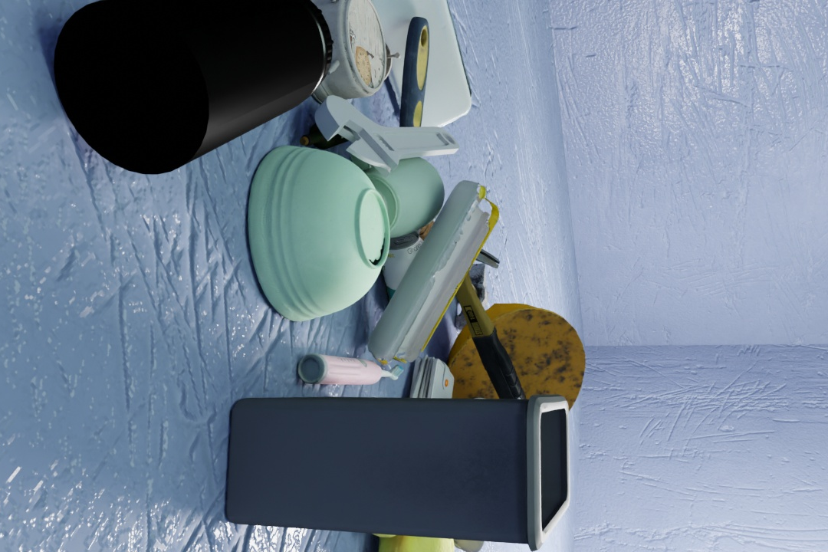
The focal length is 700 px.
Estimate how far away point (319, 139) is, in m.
0.632
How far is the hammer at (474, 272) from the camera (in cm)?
101.4
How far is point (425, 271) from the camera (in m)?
0.725
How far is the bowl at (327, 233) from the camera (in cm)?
59.0
